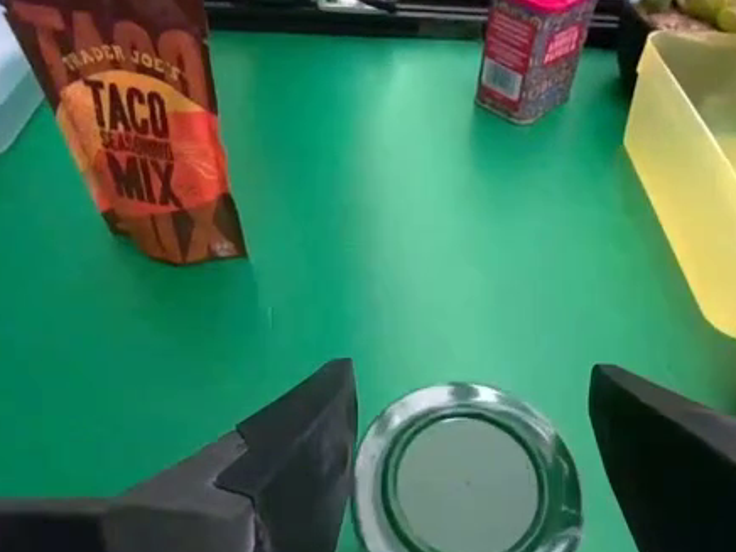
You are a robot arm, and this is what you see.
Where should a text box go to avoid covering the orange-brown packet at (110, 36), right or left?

right

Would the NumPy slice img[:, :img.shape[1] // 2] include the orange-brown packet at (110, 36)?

yes

